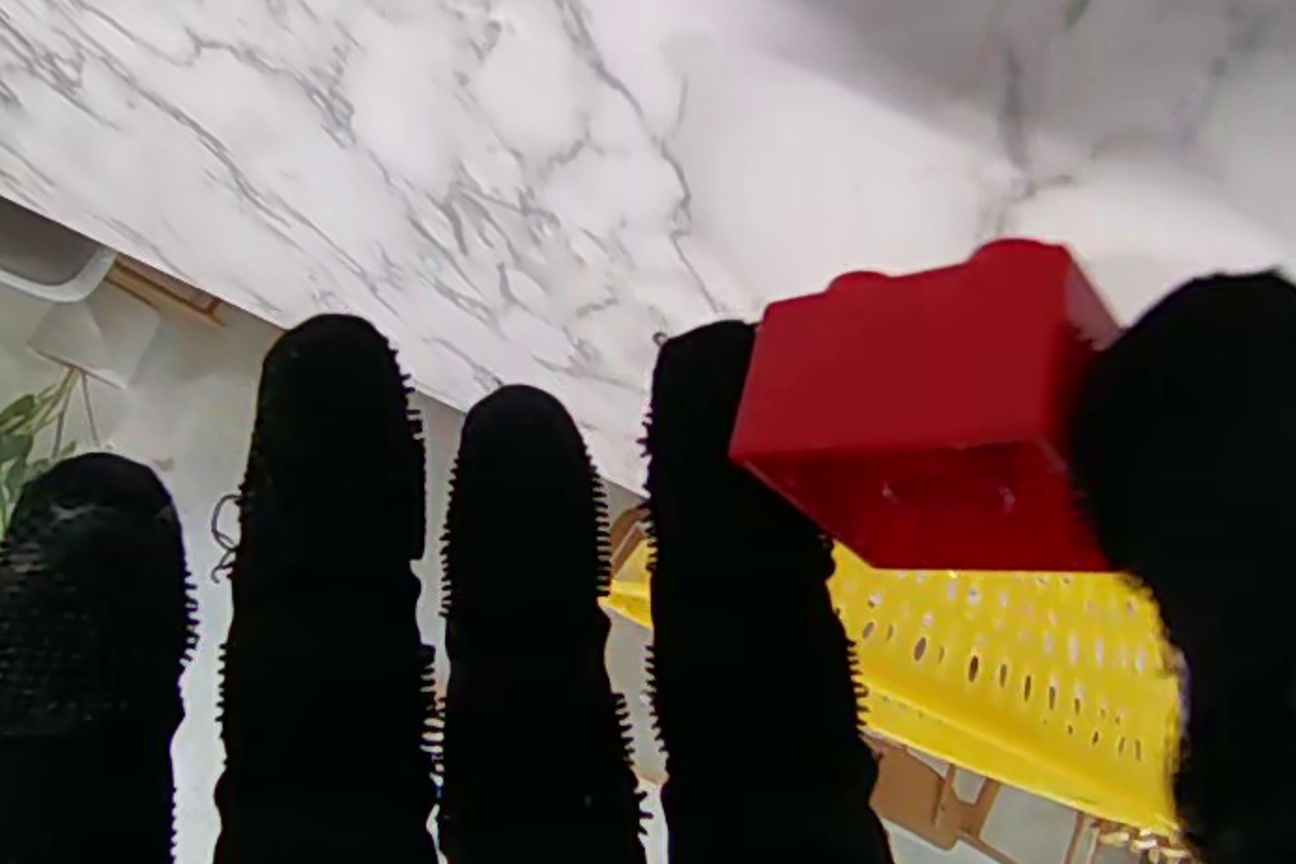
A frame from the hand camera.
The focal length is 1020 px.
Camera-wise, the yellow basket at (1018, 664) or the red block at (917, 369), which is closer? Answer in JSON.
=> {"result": "red block"}
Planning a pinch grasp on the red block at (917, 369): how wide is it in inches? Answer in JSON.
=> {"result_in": 1.1}
